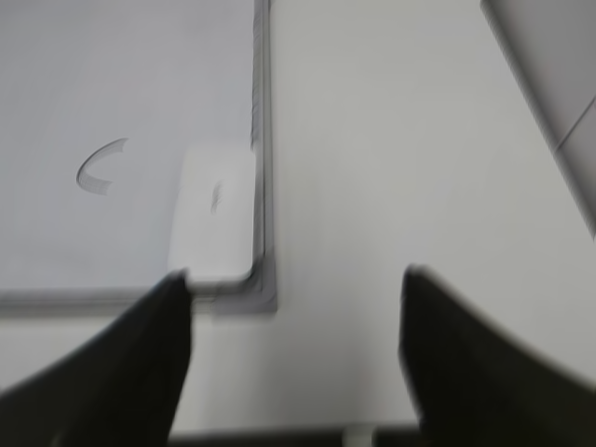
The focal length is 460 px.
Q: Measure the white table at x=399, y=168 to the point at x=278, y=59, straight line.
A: I get 19.9 cm.
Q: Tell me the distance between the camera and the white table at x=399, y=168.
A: Depth: 43.6 cm.
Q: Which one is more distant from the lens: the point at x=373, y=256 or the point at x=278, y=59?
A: My answer is the point at x=278, y=59.
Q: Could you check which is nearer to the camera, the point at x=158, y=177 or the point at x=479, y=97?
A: The point at x=158, y=177 is closer to the camera.
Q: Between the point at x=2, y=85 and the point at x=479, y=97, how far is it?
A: Approximately 50.1 cm.
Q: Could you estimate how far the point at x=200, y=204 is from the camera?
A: 36.0 cm, roughly.
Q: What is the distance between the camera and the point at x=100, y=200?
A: It's about 39.2 cm away.
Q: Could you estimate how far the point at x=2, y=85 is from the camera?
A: Maybe 47.3 cm.
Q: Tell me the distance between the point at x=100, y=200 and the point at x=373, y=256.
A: That's roughly 23.7 cm.
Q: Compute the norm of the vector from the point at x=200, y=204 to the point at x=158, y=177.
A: About 7.2 cm, straight-line.
